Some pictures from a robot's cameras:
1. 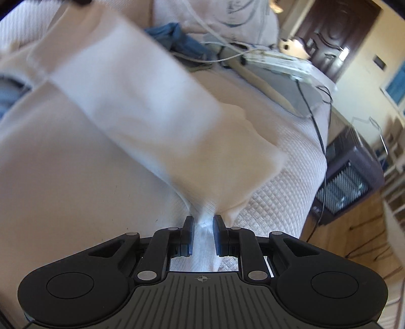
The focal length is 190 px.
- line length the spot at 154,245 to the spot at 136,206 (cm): 9
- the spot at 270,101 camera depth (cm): 42
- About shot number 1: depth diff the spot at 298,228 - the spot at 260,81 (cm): -17
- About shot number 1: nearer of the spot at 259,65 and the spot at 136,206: spot at 136,206
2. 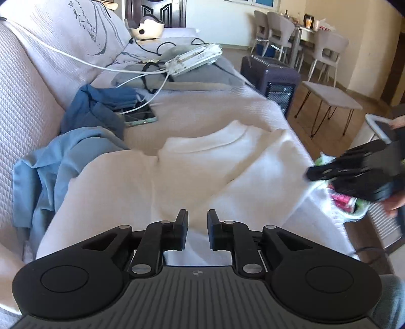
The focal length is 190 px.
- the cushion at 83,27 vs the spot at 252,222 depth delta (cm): 29
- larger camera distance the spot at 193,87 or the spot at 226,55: spot at 226,55
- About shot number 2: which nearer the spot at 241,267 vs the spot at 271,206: spot at 241,267
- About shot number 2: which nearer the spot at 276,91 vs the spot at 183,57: spot at 183,57
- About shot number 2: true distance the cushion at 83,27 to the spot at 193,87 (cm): 62
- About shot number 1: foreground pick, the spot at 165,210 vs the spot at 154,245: spot at 154,245
